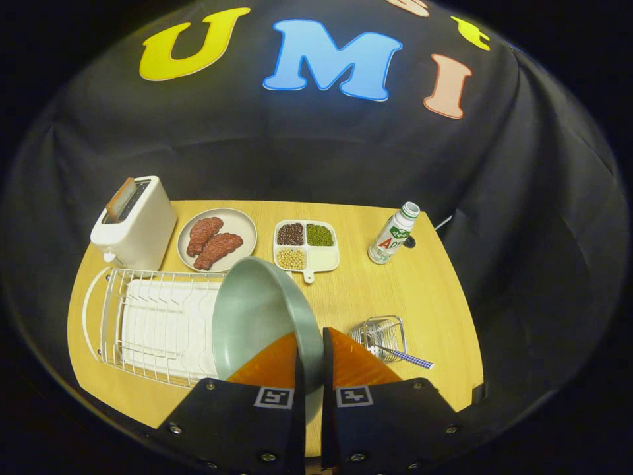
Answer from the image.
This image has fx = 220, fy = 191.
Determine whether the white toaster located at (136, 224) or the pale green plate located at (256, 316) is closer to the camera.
The pale green plate is nearer.
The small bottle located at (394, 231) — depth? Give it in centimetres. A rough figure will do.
Maybe 44 centimeters.
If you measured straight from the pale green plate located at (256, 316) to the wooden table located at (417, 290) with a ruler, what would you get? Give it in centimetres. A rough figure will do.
44 centimeters or so.
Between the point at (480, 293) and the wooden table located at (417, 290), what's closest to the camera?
It looks like the wooden table located at (417, 290) is nearer.
